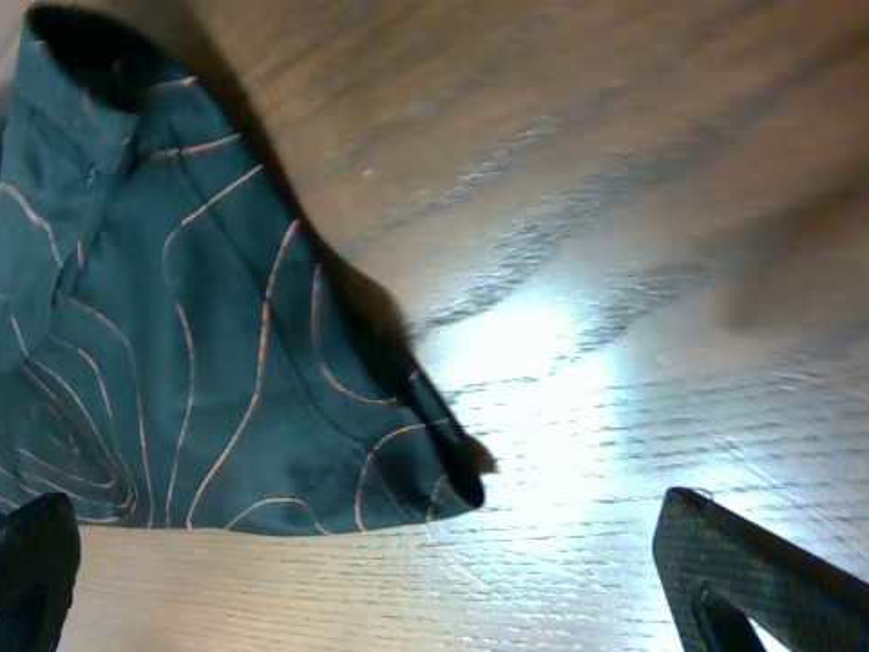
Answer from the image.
How far does the black fabric at (75,332) sit to either side of the jaws?
Answer: Left: 8.5 centimetres
